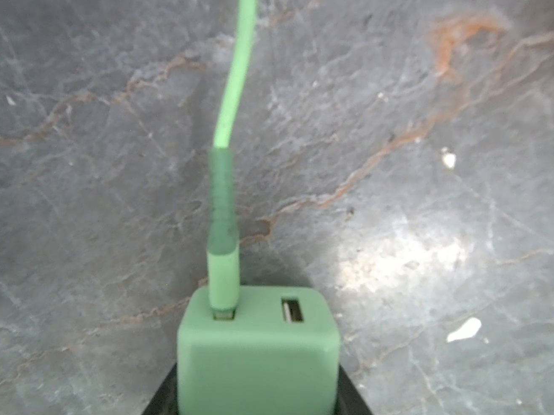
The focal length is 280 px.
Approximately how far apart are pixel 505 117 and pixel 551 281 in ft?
0.172

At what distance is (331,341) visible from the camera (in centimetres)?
6.7

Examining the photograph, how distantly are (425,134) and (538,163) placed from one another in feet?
0.111

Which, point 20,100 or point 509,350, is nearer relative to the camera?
point 20,100

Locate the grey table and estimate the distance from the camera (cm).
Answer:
(30, 172), 7.8 cm

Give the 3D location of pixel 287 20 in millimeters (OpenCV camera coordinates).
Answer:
(2, -45, 74)

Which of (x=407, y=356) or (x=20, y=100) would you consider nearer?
(x=20, y=100)

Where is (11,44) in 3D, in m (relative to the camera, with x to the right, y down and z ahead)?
(-0.071, -0.041, 0.070)

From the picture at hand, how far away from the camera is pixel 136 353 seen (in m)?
0.093

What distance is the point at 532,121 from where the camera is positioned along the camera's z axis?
0.084 meters

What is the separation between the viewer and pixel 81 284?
0.086 m

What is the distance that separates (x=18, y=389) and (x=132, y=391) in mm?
41

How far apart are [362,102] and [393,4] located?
2.3 centimetres

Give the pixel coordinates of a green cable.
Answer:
(239,63)

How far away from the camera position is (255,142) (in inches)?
3.15

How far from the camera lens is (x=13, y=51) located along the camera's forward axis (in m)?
0.071

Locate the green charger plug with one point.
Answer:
(249, 347)

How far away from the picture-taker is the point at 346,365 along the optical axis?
99 millimetres

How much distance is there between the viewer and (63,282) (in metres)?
0.086
